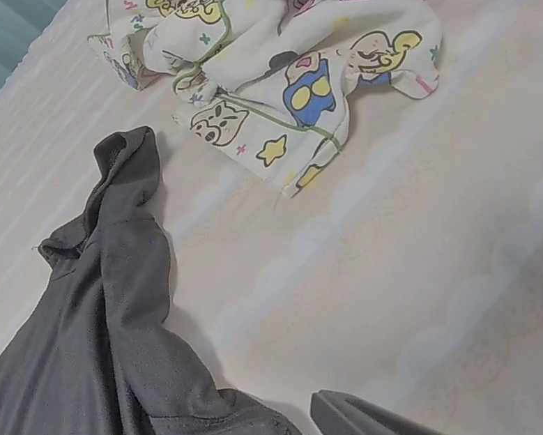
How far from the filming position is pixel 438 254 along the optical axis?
0.165m

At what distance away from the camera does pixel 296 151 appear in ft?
0.681

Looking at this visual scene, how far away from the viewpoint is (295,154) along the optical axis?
206mm

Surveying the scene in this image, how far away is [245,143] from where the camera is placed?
0.793ft

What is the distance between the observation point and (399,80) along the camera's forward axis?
199 mm

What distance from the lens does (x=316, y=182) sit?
0.209m

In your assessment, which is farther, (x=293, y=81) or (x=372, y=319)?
(x=293, y=81)

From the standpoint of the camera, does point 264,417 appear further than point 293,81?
No

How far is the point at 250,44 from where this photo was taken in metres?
0.226

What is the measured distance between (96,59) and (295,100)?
407 mm

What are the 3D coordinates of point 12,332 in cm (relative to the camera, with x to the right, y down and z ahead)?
(-24.0, 11.5, 27.5)

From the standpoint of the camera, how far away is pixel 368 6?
188 millimetres

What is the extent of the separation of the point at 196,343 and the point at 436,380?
0.122 metres

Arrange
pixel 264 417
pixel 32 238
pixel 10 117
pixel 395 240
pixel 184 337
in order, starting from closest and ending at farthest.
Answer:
pixel 264 417
pixel 395 240
pixel 184 337
pixel 32 238
pixel 10 117

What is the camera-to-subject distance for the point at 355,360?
16.0 cm

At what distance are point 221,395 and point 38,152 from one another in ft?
1.440

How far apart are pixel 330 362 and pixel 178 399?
7.4 cm

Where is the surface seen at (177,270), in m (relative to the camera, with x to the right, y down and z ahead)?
(-0.059, 0.034, 0.225)

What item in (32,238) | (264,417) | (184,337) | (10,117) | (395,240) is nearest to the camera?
(264,417)

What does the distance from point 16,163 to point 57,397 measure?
417 millimetres

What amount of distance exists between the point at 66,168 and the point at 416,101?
0.351 m

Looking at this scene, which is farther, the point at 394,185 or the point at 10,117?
the point at 10,117

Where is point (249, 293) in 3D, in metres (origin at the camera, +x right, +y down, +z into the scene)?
(-0.011, 0.041, 0.196)
